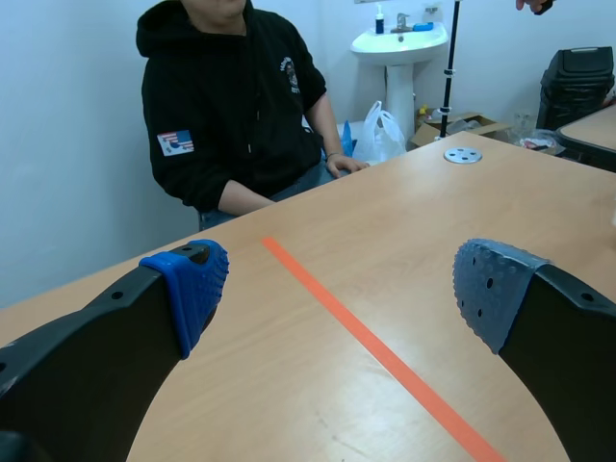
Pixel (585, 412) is 10.3 in above the table.
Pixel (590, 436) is 10.1 in above the table.
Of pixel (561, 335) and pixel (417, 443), pixel (417, 443) is lower.
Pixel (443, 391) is 0.0 in above the table.
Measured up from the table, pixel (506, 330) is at 10.3 in.
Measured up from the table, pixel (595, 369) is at 10.8 in.
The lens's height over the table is 13.7 in.
